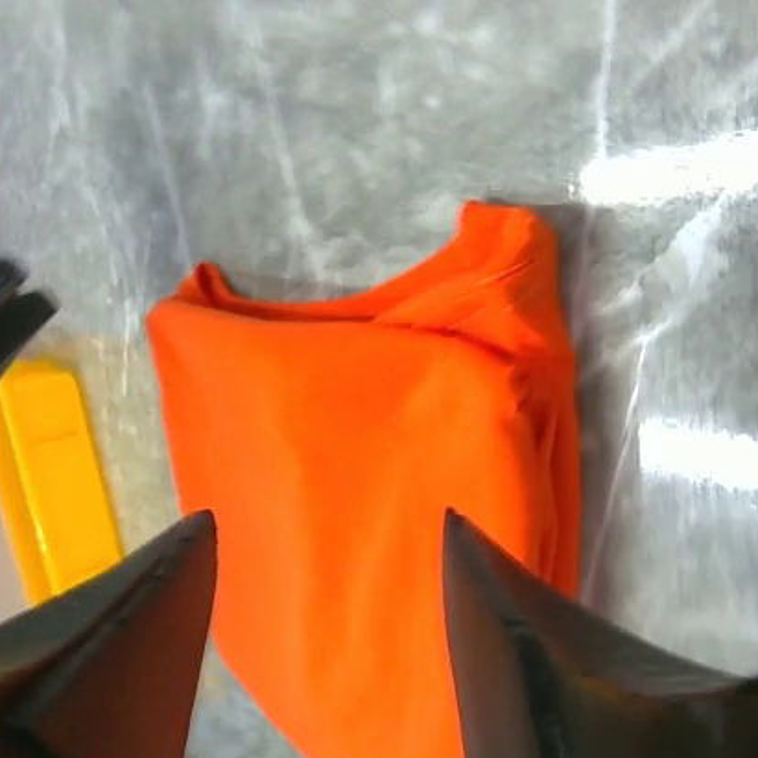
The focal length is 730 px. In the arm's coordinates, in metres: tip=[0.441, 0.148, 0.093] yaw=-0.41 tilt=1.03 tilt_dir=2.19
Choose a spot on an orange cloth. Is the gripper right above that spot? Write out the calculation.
Orange cloth: at (331, 423)
Spot straight below the gripper: (513, 461)
Offset right in the image ~ -0.076 m
Offset up in the image ~ -0.016 m (as if seen from straight overhead; perspective puts the point's pixel above the landing spot)
Image right, in the arm's axes = (cos(yaw), sin(yaw)) = (cos(-0.41), sin(-0.41)) = (0.917, -0.399)
Image up, in the arm's axes = (-sin(yaw), cos(yaw)) = (0.399, 0.917)
Move = offset right * image right + offset up * image up = -0.076 * (0.917, -0.399) + (-0.016) * (0.399, 0.917) = (-0.076, 0.016) m
Target = tip + move = (0.441, 0.148) + (-0.076, 0.016) = (0.365, 0.164) m
Distance to move = sqrt((-0.076)**2 + 0.016**2) = 0.078 m
Lined up (within 0.02 m)? 0.078 >= 0.02, so no
